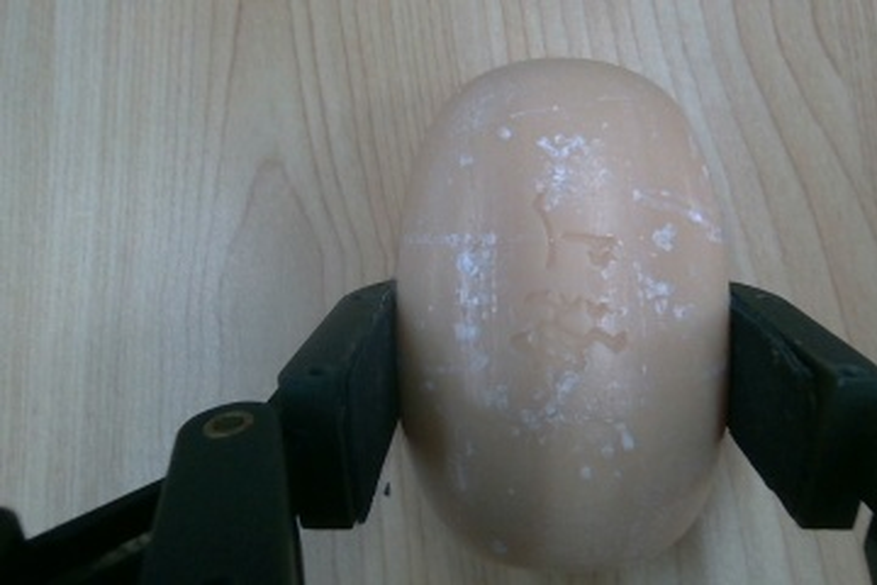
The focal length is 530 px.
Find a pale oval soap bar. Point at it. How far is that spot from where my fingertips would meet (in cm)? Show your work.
Where the fingertips would meet: pixel (557, 323), depth ≈ 11.2 cm
Pale oval soap bar: pixel (563, 271), depth ≈ 7.3 cm
Forward = object depth - fingertip depth = 7.3 - 11.2 = -3.9 cm
Right of the fingertips ≈ -0.2 cm
Down from the fingertips ≈ -0.9 cm
Total distance = √(forward² + right² + down²) = √((-3.9)² + (-0.2)² + (-0.9)²) = 4.0 cm
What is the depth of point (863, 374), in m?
0.064
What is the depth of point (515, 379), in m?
0.072
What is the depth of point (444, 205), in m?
0.079
